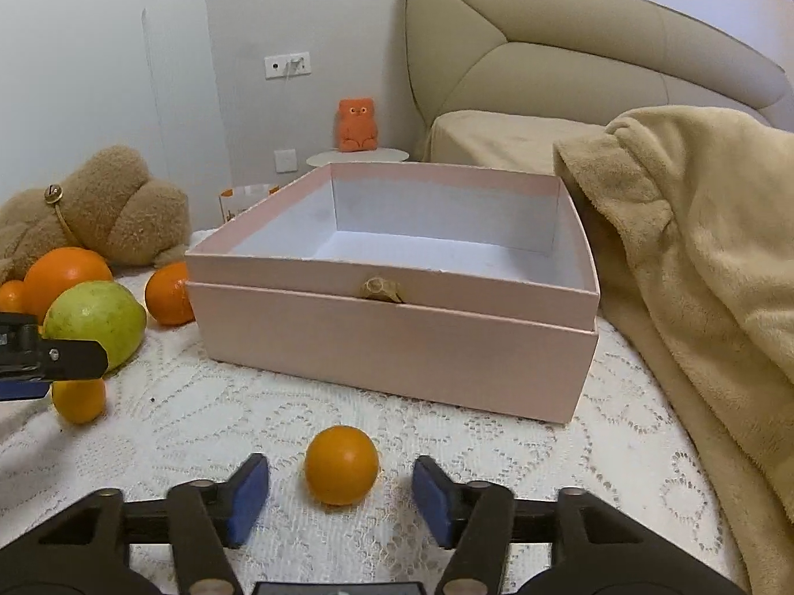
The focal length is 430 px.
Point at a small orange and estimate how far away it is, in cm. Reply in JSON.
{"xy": [341, 473], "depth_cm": 13.5}
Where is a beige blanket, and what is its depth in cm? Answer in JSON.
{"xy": [692, 274], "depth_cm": 17.9}
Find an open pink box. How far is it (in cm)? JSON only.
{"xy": [392, 331], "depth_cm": 18.6}
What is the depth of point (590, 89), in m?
1.024
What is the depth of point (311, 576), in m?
0.139
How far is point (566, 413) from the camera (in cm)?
17.6
